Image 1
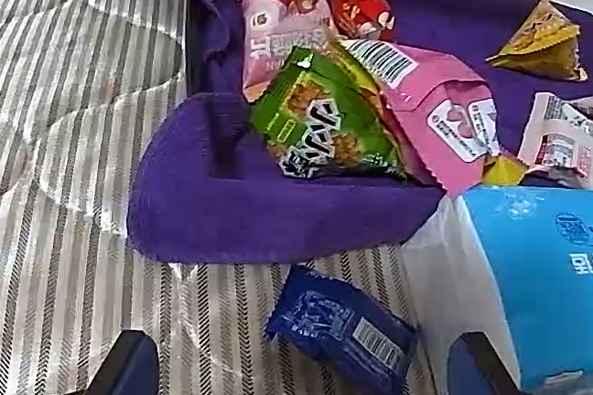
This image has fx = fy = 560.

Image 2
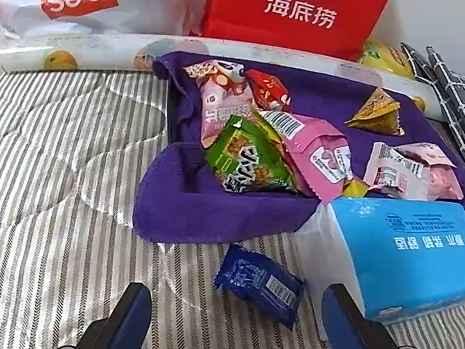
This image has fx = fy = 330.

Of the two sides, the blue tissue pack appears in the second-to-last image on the right.
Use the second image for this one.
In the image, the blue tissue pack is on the right.
